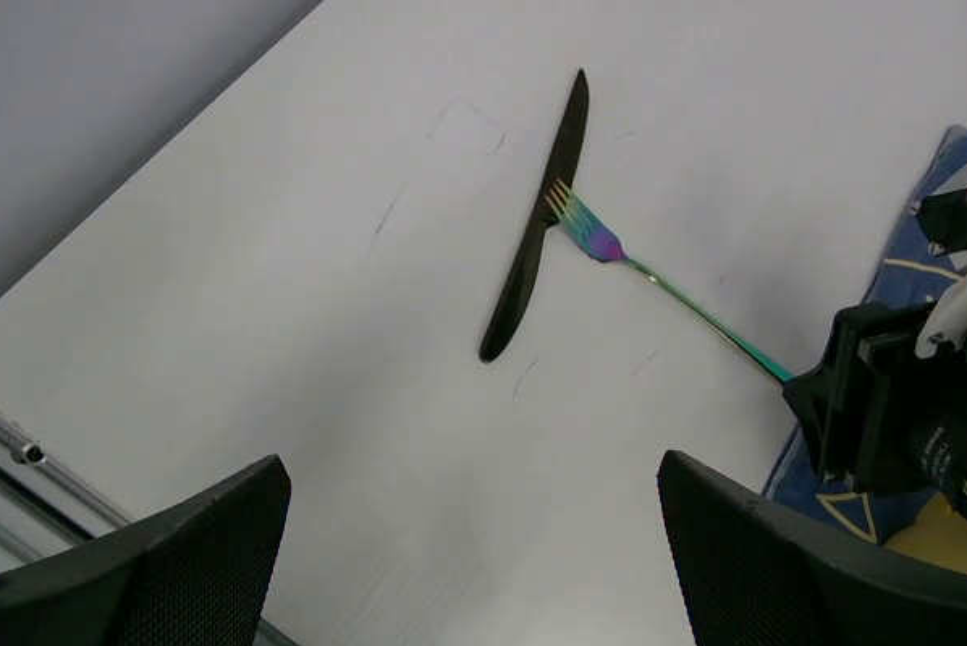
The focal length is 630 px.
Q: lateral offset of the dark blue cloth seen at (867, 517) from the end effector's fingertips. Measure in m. From here, 0.237 m to the right.
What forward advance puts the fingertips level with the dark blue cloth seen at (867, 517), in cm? 10.1 cm along the approach axis.
